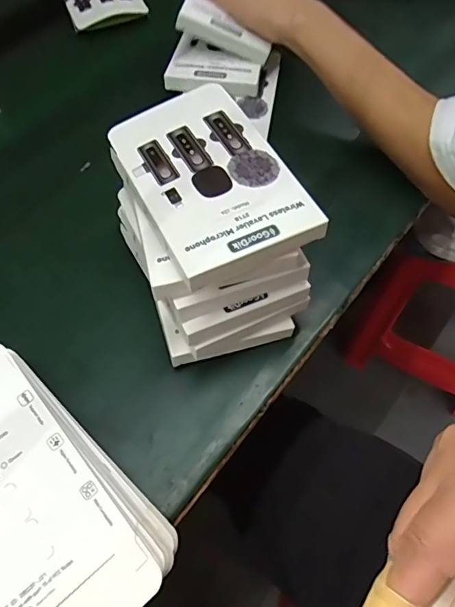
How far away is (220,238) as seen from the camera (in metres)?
0.31

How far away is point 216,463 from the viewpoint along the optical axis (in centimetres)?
35.2

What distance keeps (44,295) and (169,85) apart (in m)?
0.27

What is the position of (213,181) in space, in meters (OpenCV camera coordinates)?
(-0.010, -0.085, 0.334)

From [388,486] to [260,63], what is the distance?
0.46m

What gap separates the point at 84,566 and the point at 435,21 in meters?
0.78

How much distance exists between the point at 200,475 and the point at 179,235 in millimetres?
173

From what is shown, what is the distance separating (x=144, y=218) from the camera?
0.34m

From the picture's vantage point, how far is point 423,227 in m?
0.71

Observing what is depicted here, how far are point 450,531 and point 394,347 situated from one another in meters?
0.91

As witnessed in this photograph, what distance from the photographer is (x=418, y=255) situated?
787mm

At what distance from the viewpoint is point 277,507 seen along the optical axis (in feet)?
1.64

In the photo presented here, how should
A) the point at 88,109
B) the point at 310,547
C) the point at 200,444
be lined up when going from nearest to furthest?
the point at 200,444 < the point at 310,547 < the point at 88,109

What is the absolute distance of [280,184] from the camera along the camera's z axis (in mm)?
330

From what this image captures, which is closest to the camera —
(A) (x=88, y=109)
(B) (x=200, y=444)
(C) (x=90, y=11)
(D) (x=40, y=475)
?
(D) (x=40, y=475)

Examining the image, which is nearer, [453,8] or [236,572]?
[453,8]

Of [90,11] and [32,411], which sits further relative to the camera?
[90,11]

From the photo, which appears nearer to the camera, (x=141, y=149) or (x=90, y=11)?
(x=141, y=149)

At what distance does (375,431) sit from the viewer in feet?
3.85

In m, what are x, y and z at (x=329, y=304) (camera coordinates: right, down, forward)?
(0.089, 0.001, 0.422)

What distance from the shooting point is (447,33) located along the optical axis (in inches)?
26.87

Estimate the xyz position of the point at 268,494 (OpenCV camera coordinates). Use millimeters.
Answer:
(44, 200, 504)

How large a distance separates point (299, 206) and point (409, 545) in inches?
8.31
